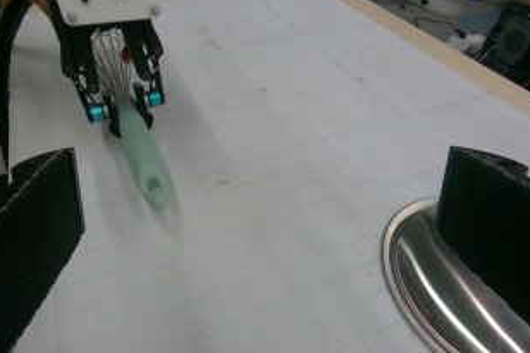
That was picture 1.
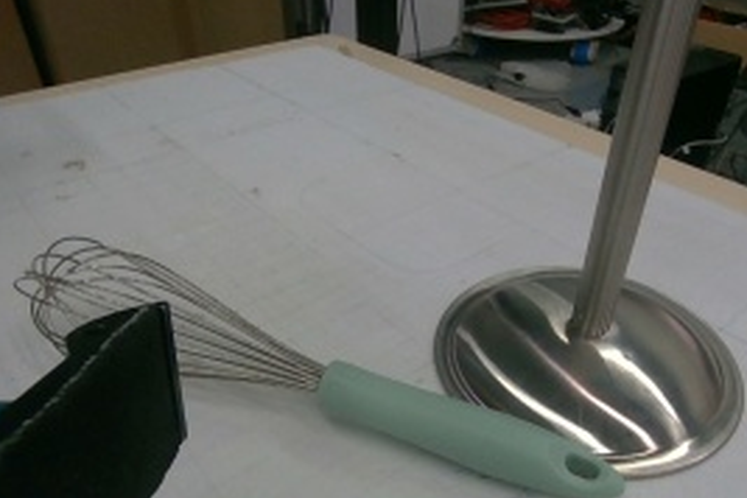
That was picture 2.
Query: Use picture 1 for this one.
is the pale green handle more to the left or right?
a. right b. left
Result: b
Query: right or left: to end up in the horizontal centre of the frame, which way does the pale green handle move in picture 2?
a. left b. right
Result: a
